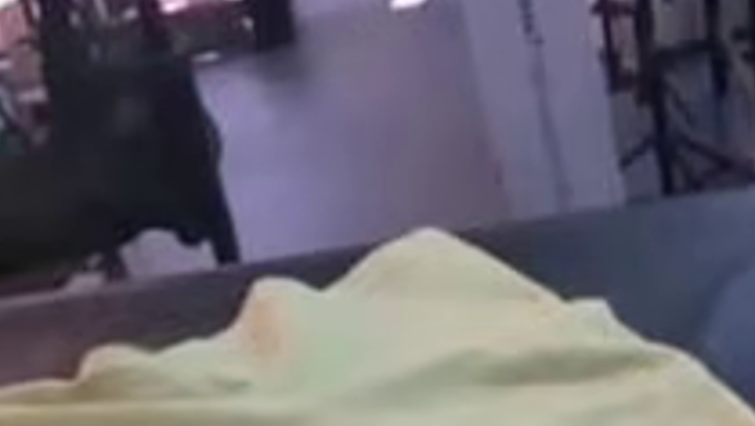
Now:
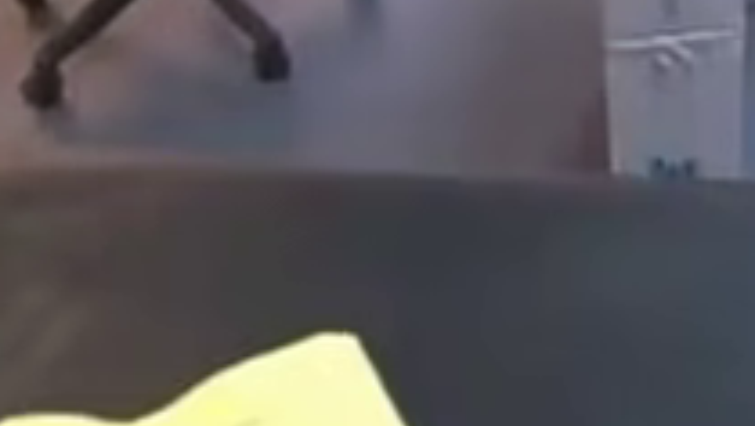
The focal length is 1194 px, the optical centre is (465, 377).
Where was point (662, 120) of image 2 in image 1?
hidden
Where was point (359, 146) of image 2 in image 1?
out of view
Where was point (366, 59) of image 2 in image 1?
hidden
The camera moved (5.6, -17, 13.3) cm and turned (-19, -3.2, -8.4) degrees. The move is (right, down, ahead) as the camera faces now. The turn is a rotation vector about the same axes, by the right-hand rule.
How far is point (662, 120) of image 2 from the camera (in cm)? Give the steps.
Match in image 1: hidden, so can't triangulate
Depth ≈ 102.6 cm
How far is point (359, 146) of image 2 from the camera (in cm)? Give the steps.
Match in image 1: out of view, so can't triangulate
Depth ≈ 174.6 cm
